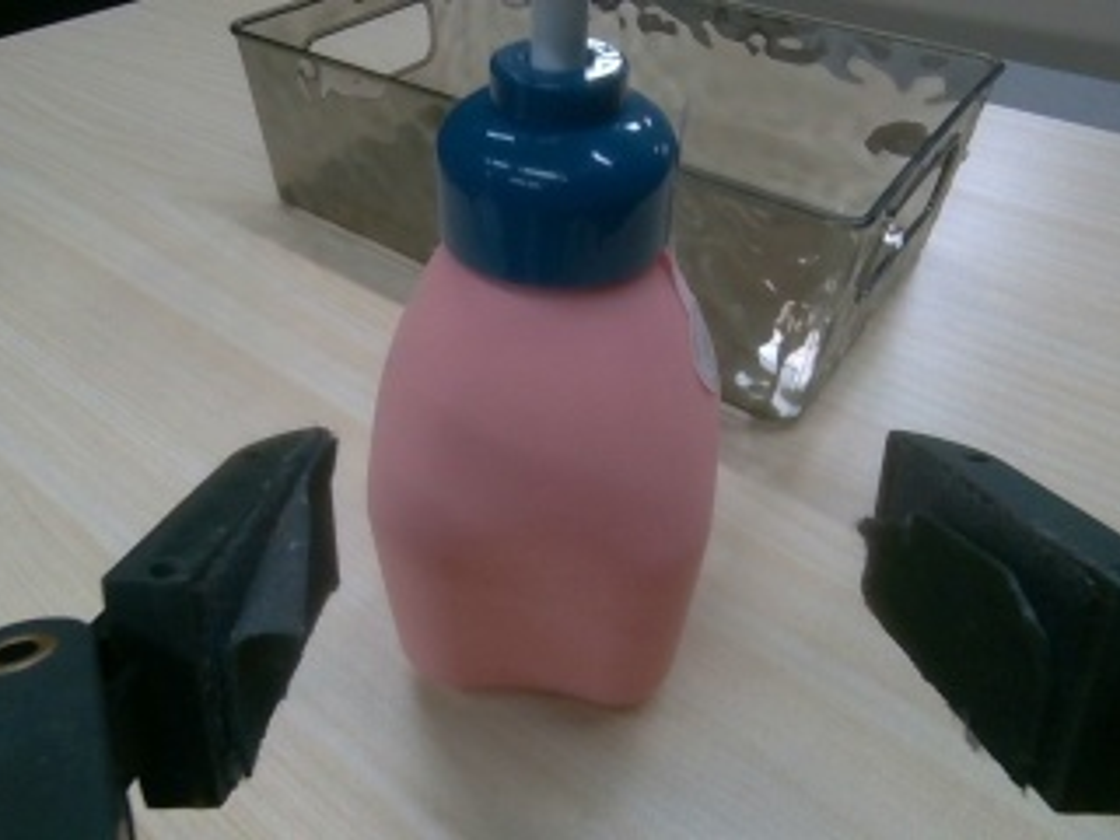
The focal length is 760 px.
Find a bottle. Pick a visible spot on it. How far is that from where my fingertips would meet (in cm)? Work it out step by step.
Where the fingertips would meet: at (591, 464), depth: about 11.2 cm
Bottle: at (544, 425), depth: about 12.4 cm
Forward = object depth - fingertip depth = 12.4 - 11.2 = 1.2 cm
Right of the fingertips: about -0.7 cm
Down from the fingertips: about -0.6 cm
Total distance = sqrt(forward^2 + right^2 + down^2) = sqrt(1.2^2 + (-0.7)^2 + (-0.6)^2) = 1.5 cm
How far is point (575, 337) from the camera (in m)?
0.118
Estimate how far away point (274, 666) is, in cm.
8.0
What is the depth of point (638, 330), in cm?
12.0
